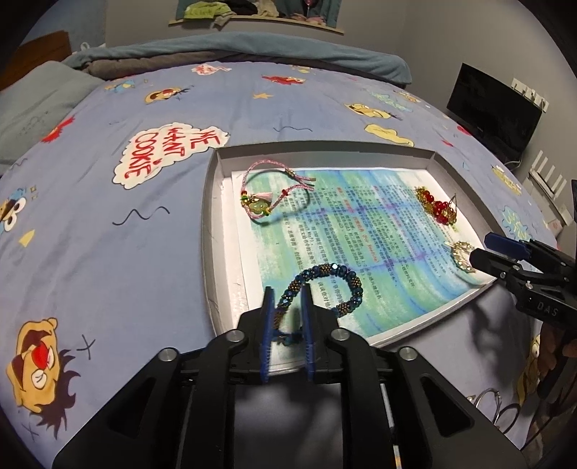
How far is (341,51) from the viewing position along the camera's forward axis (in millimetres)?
774

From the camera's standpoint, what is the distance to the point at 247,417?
0.302 feet

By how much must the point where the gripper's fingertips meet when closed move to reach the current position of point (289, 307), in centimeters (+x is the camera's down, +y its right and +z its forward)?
(1.0, 0.1, 0.6)

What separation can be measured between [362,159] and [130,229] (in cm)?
25.2

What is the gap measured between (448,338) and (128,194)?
1.028 ft

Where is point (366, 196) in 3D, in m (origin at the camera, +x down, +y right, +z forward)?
(-0.043, 0.080, 0.217)

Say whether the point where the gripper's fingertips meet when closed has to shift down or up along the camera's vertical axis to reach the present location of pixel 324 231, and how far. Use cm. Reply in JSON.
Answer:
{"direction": "up", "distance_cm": 4.1}

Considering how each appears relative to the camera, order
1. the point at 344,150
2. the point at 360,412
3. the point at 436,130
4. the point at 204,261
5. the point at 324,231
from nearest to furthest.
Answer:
the point at 360,412 < the point at 204,261 < the point at 324,231 < the point at 344,150 < the point at 436,130

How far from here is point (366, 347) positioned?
6.9 centimetres

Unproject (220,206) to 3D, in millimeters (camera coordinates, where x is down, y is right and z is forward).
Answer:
(-27, -58, 180)

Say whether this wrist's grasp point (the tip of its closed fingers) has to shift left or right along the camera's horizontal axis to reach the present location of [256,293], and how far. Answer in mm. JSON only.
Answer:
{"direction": "left", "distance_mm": 20}

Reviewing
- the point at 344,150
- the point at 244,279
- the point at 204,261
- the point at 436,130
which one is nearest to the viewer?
the point at 204,261

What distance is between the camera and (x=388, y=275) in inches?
6.31

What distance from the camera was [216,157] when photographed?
0.190m

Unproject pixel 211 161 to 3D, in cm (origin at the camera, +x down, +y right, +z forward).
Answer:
(-6.7, -6.8, 17.9)

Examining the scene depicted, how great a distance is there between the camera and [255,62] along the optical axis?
0.733 m

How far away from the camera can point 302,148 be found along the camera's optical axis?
21.4 centimetres

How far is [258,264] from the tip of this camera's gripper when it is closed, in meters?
0.036

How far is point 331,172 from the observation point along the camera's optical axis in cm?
23.3

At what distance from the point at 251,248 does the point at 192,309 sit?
0.202 feet

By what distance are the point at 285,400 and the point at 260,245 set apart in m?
0.110

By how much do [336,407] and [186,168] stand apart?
9.75 inches

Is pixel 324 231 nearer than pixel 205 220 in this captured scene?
No

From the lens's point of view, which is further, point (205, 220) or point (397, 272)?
point (397, 272)

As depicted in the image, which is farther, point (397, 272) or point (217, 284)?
point (397, 272)

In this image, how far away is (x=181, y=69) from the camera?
56.2 cm

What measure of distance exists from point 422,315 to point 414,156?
0.711 ft
